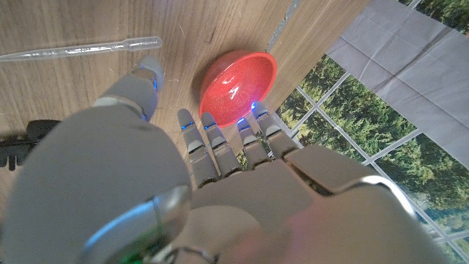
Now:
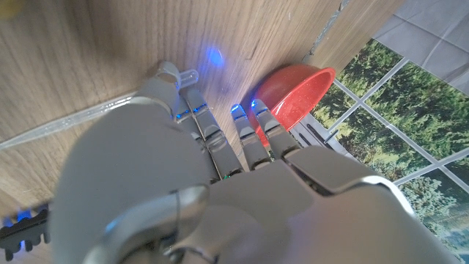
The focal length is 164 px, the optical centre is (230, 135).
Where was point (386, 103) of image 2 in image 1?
[335, 107]
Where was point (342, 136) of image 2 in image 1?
[302, 136]
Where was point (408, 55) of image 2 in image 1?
[349, 69]
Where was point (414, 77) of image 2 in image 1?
[353, 87]
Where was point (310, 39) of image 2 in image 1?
[263, 39]
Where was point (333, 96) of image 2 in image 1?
[296, 100]
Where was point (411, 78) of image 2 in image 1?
[351, 88]
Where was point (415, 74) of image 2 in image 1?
[354, 85]
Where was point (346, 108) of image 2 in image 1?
[306, 111]
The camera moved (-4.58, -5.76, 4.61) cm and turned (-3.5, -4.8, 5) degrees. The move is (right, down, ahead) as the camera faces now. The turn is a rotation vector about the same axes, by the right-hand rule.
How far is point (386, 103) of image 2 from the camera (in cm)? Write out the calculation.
Match in image 1: (335, 107)
Lens distortion: small
Without the rotation = (335, 107) rotated by (3.5, 4.8, -5) degrees = (354, 84)
Shift in x = 354 - 386 = -32 px
Pixels from centre = 354 - 230 = 124 px
Depth = (focal length * move right - pixels from centre * move ahead) / shift = (164 * (-4.58) - 124 * 4.61) / (-32) = (-751.12 - 571.64) / (-32) = -1322.76 / (-32) = 41.3 cm
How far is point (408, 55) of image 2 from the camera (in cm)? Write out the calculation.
Match in image 1: (349, 69)
Lens distortion: small, but non-square pixels can throw off triangulation
Depth by eye ~ 35.8 cm
